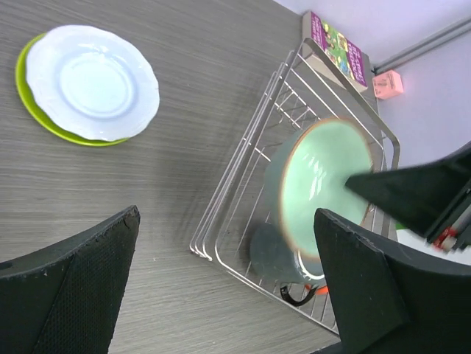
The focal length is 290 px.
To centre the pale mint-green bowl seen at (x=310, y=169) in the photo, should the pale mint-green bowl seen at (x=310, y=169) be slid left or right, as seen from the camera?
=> left
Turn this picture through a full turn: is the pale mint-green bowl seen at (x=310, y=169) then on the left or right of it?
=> right
